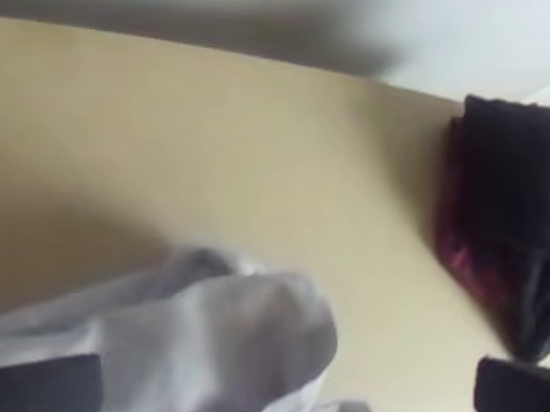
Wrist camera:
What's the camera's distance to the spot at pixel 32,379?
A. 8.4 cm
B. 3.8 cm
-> A. 8.4 cm
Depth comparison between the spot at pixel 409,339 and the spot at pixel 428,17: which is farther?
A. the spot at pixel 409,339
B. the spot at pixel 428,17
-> B. the spot at pixel 428,17
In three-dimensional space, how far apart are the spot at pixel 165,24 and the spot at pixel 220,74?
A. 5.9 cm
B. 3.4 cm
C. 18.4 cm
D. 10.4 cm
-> C. 18.4 cm
